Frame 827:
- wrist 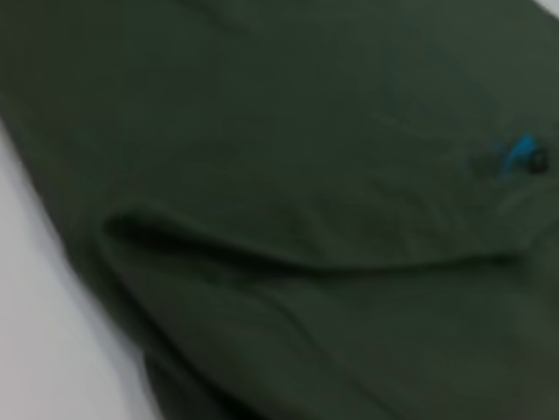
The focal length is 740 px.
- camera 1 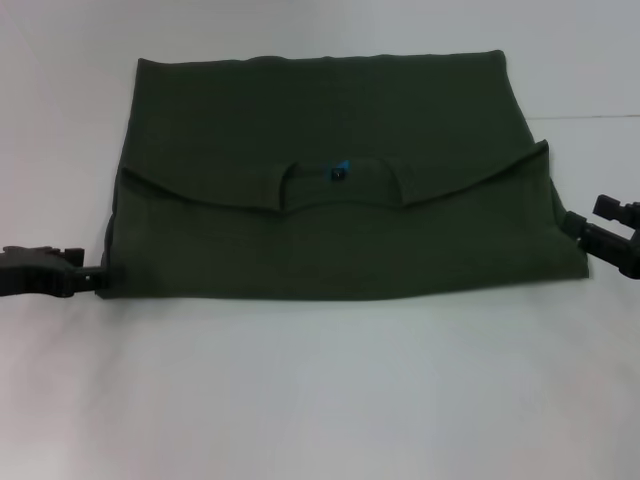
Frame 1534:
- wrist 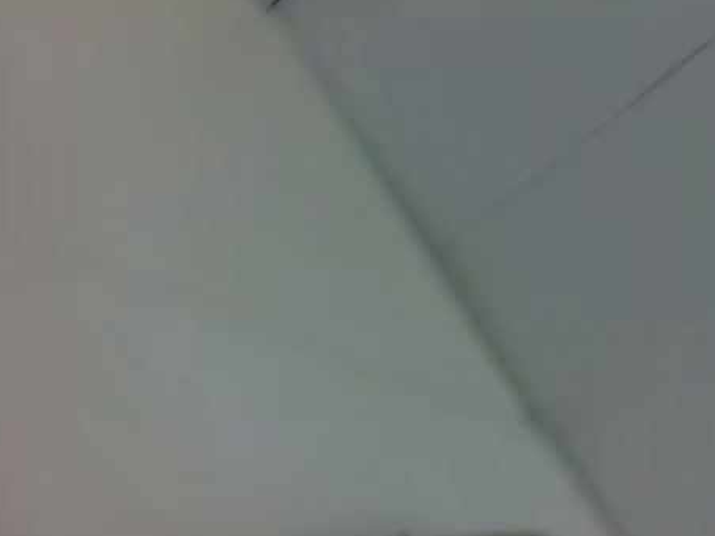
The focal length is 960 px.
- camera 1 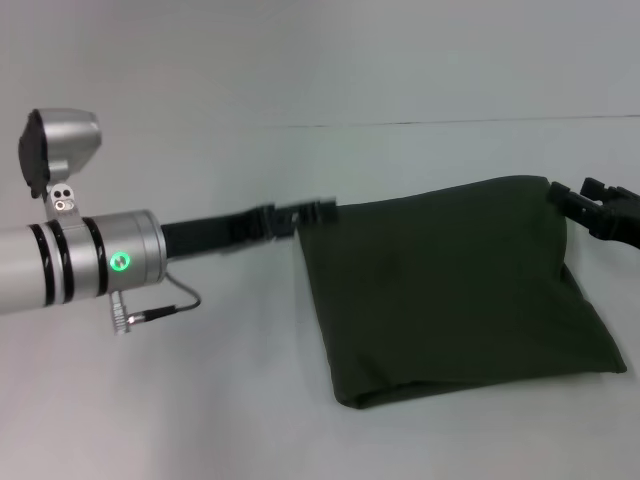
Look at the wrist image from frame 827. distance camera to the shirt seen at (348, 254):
13.1 inches.
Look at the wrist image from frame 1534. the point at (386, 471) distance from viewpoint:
19.0 inches.
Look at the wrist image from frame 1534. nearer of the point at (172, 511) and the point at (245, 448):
The point at (172, 511).
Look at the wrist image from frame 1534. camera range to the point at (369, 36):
39.9 inches.
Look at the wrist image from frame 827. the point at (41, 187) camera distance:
12.4 inches.
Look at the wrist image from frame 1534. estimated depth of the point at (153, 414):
14.0 inches.
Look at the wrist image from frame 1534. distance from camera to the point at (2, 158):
15.6 inches.
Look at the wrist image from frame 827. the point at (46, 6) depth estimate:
16.9 inches.
